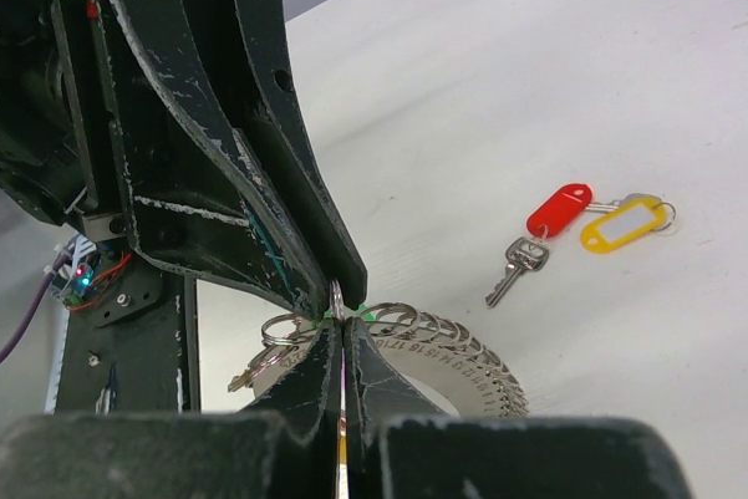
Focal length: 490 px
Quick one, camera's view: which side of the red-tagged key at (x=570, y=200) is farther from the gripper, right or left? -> right
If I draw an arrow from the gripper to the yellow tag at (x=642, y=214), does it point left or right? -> right
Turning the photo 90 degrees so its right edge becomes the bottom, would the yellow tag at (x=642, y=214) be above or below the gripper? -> below
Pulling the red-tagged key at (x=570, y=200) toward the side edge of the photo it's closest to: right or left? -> right
